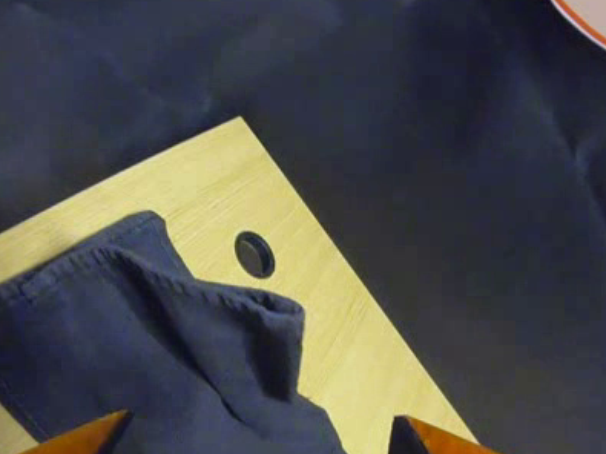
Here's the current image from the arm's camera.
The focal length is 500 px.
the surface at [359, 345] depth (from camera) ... 0.613 m
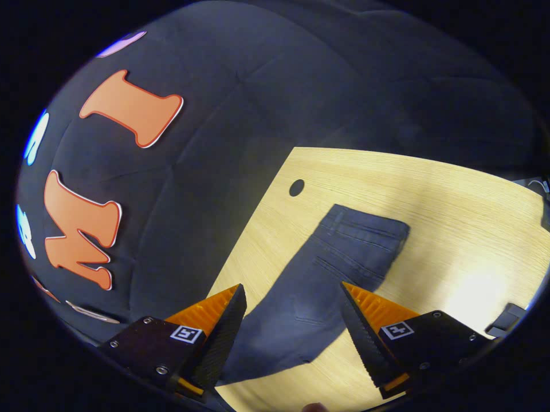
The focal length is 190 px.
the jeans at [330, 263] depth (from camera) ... 0.302 m
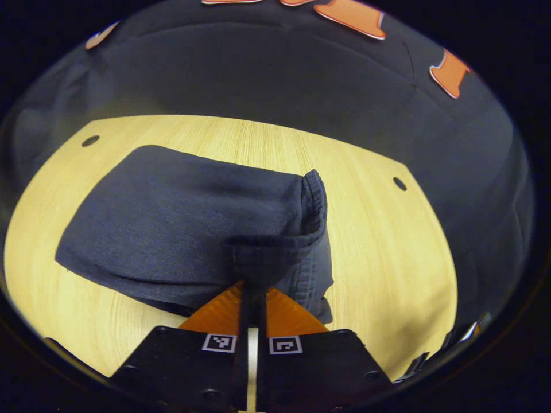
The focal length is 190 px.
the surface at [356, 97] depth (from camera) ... 0.364 m
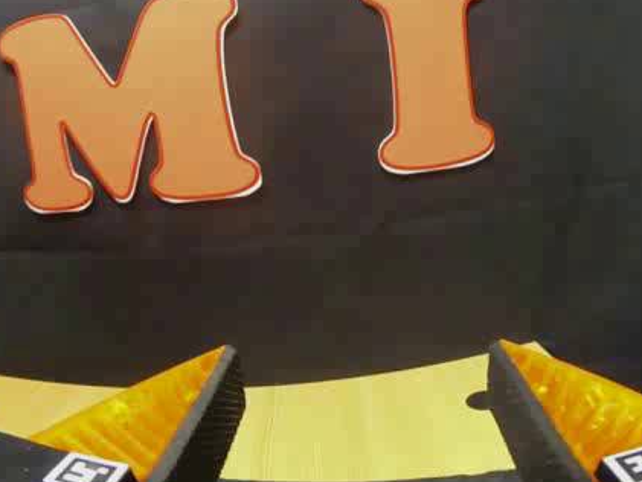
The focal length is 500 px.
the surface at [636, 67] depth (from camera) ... 0.609 m
